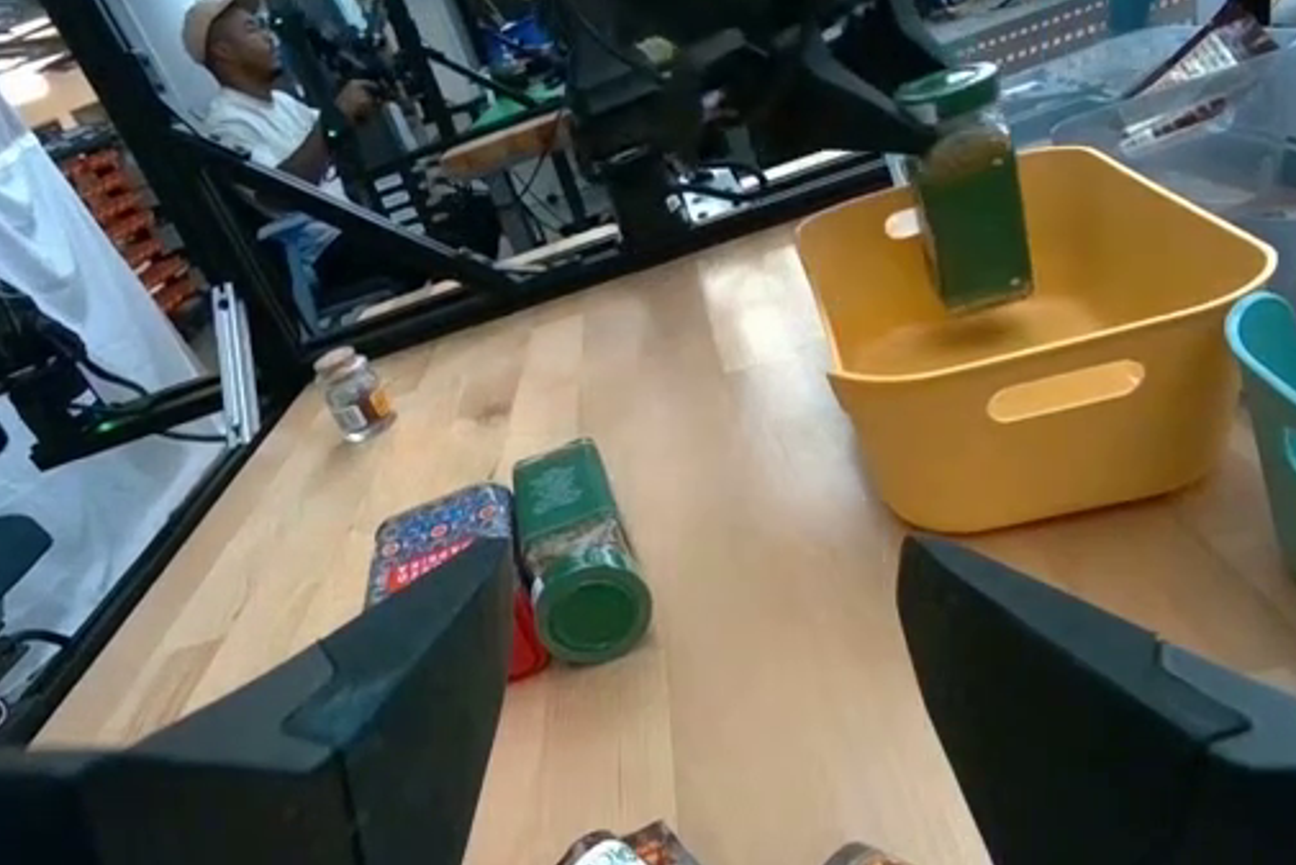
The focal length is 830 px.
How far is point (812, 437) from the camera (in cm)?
41.9
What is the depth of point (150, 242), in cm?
348.3
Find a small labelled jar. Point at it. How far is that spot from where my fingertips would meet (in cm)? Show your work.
Where the fingertips would meet: pixel (708, 571), depth: about 10.9 cm
Small labelled jar: pixel (347, 378), depth: about 60.8 cm
Forward = object depth - fingertip depth = 60.8 - 10.9 = 49.9 cm
Right of the fingertips: about -21.5 cm
Down from the fingertips: about -5.5 cm
Distance = sqrt(forward^2 + right^2 + down^2) = sqrt(49.9^2 + (-21.5)^2 + (-5.5)^2) = 54.6 cm
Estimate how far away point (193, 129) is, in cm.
67.1
